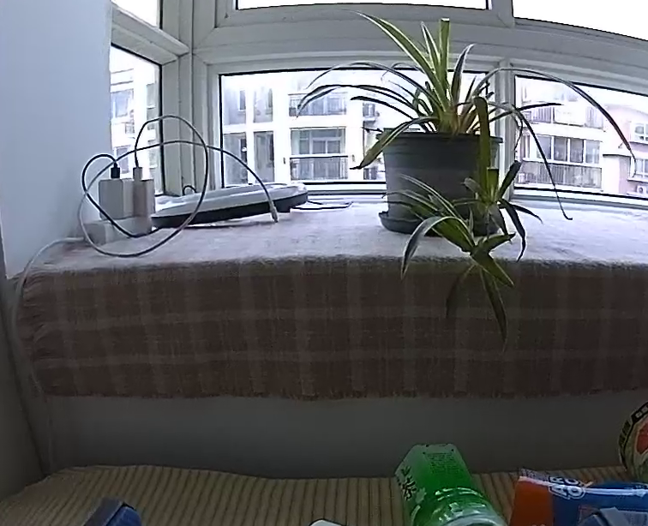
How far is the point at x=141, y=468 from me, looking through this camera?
18.3 in
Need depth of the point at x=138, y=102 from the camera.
41.0 in
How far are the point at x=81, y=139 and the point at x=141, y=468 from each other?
17.6 in
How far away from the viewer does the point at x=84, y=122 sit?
26.3 in
